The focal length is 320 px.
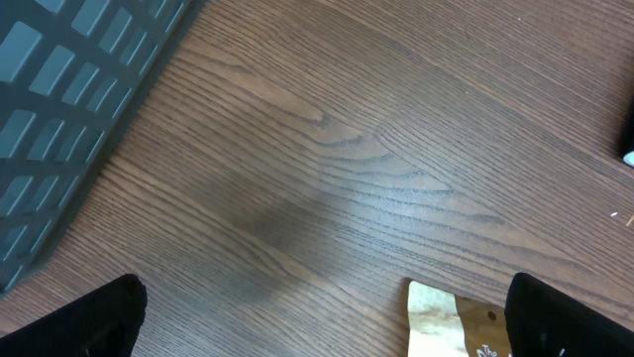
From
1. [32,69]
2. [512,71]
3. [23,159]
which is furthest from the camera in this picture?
[512,71]

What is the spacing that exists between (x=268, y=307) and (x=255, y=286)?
0.02 m

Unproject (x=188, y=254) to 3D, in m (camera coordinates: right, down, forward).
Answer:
(-0.111, 0.064, 0.272)

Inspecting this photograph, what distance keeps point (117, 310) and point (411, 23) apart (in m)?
0.31

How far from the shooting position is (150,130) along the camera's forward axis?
27.5 cm

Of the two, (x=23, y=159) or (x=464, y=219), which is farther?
(x=464, y=219)

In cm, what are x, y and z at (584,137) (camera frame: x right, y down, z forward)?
(24.7, -3.9, 29.5)

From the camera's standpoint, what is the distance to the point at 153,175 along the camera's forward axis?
0.898 ft

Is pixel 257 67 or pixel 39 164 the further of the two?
pixel 257 67

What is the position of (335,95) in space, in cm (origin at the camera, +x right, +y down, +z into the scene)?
(1.4, -7.4, 28.5)

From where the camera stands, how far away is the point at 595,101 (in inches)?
11.69

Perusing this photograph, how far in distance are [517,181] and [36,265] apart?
1.341 ft

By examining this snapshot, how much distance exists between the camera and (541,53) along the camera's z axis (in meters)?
0.30

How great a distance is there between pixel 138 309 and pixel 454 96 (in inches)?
11.31

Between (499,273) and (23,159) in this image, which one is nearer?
(23,159)

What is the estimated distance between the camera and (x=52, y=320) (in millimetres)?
66

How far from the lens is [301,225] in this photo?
0.912 feet

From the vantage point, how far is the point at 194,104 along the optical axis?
0.28 metres

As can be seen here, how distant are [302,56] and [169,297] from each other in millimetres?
238

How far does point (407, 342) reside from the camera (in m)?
0.28

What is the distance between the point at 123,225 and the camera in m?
0.27

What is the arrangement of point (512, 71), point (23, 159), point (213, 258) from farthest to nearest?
point (512, 71)
point (213, 258)
point (23, 159)

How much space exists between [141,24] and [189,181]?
0.12 m
